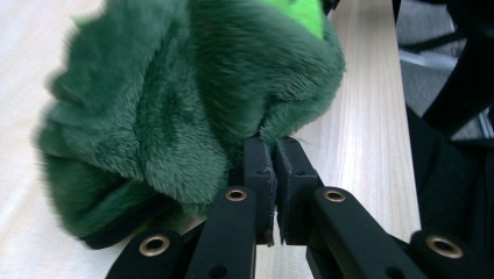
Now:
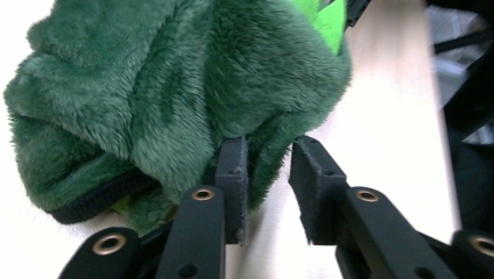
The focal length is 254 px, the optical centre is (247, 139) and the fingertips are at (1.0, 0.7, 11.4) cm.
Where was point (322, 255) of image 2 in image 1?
[293, 256]
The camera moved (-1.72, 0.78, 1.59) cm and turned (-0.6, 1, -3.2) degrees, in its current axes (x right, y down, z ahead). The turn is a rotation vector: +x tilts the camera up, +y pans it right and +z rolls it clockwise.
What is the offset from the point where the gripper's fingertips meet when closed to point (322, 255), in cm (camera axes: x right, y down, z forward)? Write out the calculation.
In image 1: (293, 256)
Lens distortion: small
Without the rotation = (293, 256) rotated by (0.6, -1, 3.2) degrees = (282, 255)
Parallax in x = 282 - 322 = -40 px
Pixels from centre = 282 - 247 = 35 px
Depth = (focal length * move right - pixels from centre * move ahead) / parallax = (254 * (-1.72) - 35 * 1.59) / (-40) = (-436.88 - 55.65) / (-40) = -492.53 / (-40) = 12.3 cm
Right of the camera = (x - centre x) * depth / focal length = (322 - 247) * 12.3 / 254 = 3.6 cm
Down from the camera = (y - centre y) * depth / focal length = (255 - 139) * 12.3 / 254 = 5.6 cm
Offset = (right, down, depth) - fingertips = (3.6, 5.6, 12.3) - (1.0, 0.7, 11.4) = (2.6, 4.9, 0.9) cm
Would closing now pinch that exact spot? no
